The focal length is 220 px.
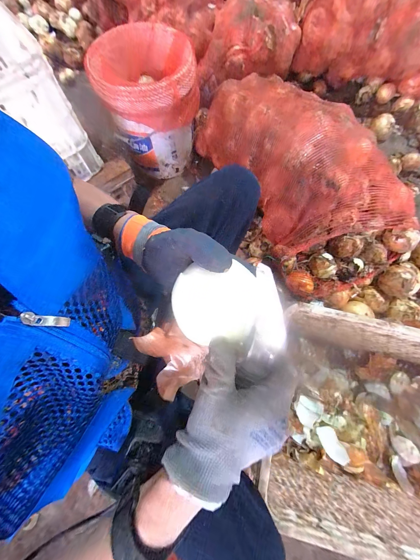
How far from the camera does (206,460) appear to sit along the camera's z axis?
0.172 m

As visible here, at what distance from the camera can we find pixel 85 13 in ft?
3.607

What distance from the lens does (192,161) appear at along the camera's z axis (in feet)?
2.952

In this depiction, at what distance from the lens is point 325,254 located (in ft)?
2.130

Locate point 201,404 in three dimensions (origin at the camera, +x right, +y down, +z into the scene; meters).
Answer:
(-0.007, 0.102, 0.184)

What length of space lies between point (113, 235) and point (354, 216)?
2.022 feet

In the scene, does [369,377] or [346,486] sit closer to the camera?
[346,486]

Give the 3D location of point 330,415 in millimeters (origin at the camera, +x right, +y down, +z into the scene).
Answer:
(312, 352, 584)

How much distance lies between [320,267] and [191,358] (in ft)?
1.704

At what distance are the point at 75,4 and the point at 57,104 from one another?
3.895 ft

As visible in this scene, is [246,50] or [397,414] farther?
[246,50]

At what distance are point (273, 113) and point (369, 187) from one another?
32.7 cm

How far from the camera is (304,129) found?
0.545 meters

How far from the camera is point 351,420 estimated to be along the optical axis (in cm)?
57.2

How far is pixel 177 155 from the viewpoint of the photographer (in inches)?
31.27

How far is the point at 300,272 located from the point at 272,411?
0.533 meters

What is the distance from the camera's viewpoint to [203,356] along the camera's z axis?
26.3 cm

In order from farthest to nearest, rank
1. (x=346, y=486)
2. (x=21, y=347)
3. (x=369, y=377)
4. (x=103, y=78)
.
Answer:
(x=369, y=377)
(x=103, y=78)
(x=346, y=486)
(x=21, y=347)

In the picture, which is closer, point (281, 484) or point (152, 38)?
point (281, 484)

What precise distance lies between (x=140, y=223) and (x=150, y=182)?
0.721 m

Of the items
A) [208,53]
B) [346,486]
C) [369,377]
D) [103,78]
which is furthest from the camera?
[208,53]

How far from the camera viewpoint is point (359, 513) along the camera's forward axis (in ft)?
1.329

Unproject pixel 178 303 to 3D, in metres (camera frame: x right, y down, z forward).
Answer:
(-0.032, 0.024, 0.228)
